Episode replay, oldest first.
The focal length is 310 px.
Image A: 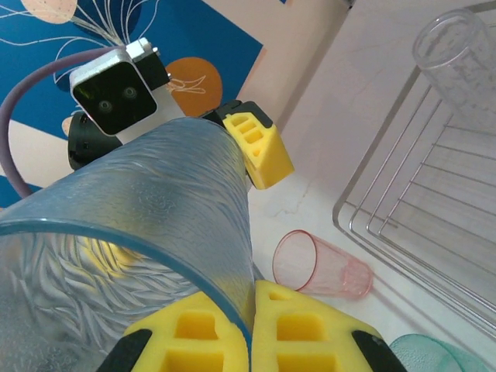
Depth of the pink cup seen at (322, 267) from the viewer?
37.7 cm
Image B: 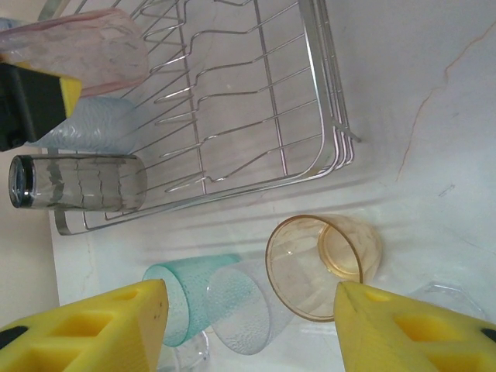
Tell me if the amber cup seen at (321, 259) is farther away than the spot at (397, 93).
yes
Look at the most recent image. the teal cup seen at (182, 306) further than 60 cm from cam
no
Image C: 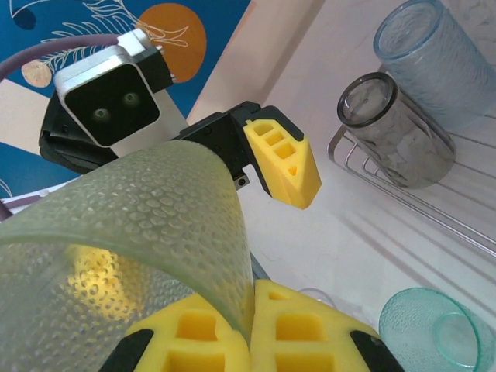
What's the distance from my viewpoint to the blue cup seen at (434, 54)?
27.9 cm
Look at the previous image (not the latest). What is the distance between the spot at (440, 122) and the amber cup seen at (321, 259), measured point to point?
14.8 cm
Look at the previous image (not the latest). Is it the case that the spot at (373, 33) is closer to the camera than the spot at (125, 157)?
yes
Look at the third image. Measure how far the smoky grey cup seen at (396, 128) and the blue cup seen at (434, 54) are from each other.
7.3 cm
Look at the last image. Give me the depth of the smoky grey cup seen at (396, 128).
29.4 cm
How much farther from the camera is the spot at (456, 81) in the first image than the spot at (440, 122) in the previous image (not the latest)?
10.0 cm
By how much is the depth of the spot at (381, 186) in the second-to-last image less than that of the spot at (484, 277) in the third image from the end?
9.6 cm
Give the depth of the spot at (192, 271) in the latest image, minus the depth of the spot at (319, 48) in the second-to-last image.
-10.5 cm
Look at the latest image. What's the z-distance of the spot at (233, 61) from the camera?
74.2 cm
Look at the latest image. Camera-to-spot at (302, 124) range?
60.8 cm
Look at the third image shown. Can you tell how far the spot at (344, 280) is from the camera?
42.5 cm
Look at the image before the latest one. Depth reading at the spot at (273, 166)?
31.4 cm
